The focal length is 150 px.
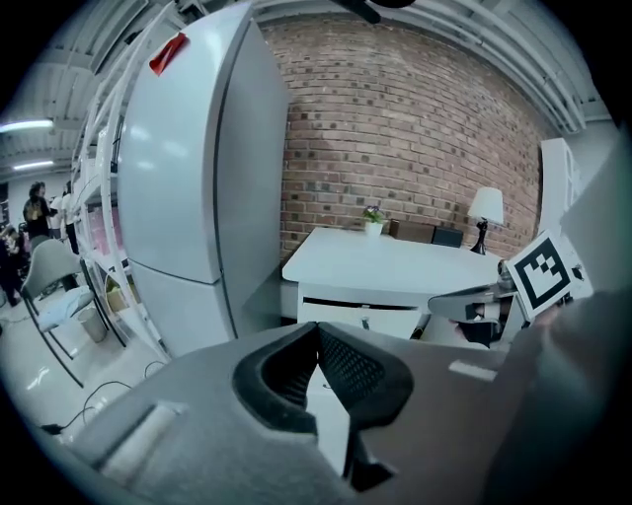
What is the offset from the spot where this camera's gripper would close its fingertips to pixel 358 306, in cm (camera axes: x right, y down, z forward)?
(9.7, 8.3, 24.7)

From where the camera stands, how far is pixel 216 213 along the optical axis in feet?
1.010

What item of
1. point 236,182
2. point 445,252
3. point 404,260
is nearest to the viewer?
point 236,182

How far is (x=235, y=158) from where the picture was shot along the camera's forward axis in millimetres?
335

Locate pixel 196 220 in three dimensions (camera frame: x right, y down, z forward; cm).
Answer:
(-25.6, -6.8, 26.1)

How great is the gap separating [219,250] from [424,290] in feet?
1.563

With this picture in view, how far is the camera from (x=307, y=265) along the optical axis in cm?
33.2

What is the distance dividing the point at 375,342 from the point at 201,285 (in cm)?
39.7

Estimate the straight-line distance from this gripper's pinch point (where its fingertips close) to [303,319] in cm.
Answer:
29.3

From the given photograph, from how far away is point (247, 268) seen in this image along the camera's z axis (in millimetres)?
495

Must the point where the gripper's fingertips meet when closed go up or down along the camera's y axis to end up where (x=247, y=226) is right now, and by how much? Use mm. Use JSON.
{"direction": "up", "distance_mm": 140}

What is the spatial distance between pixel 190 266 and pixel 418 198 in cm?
105.9

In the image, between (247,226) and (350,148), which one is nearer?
(247,226)

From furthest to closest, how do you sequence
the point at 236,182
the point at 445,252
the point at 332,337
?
the point at 445,252 → the point at 236,182 → the point at 332,337

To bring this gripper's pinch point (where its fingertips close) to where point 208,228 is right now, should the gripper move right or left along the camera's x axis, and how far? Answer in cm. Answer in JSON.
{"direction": "left", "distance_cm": 24.6}

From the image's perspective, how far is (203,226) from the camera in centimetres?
26.9

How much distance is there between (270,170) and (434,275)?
0.699 metres

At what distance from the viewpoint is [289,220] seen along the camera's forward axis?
0.862m

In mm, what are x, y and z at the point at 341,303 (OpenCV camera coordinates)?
(60, 128, 361)

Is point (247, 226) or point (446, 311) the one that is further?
point (247, 226)

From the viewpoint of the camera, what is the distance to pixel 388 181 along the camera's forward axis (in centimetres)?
73.9

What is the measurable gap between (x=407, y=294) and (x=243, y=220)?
19.93 inches

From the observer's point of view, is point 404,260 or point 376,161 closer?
point 404,260

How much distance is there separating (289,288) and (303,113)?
107.4 cm

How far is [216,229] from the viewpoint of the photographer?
31.5 centimetres

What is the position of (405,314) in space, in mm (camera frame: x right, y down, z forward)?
(230, 162, 342)

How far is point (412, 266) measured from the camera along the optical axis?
0.378 meters
